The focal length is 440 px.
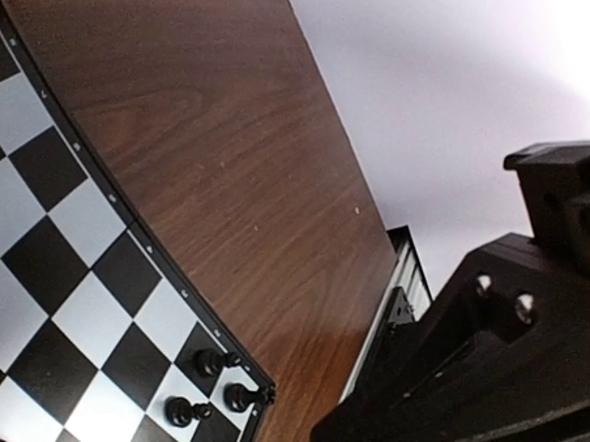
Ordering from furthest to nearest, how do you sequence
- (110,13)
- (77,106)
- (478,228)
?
1. (478,228)
2. (110,13)
3. (77,106)

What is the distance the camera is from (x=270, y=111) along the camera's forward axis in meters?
0.403

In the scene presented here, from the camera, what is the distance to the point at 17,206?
0.536 feet

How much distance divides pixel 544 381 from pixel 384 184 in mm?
557

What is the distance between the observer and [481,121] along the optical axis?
20.85 inches

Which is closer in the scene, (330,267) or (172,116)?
(172,116)

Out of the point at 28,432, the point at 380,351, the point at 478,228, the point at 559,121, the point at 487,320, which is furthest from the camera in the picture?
the point at 478,228

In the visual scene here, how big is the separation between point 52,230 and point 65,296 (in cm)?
3.0

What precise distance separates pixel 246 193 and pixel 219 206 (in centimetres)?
3.6

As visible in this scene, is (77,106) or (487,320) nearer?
(487,320)

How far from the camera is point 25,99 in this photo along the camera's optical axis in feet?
0.580

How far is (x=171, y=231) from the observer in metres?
0.261

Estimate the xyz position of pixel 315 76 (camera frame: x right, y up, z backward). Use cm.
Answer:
(2.2, 17.7, -52.0)

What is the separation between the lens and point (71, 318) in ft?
0.561

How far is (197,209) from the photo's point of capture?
0.287 metres

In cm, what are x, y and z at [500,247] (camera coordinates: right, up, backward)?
(5.8, -0.7, -11.6)

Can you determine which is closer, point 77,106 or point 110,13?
point 77,106

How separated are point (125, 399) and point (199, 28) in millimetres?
286

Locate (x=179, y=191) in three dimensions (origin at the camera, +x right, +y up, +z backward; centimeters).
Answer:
(-7.4, 2.0, -27.6)

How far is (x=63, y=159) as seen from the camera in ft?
0.620

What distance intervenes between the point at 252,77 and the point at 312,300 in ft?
0.688

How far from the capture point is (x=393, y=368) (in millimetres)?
110

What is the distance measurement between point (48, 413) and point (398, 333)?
409 millimetres
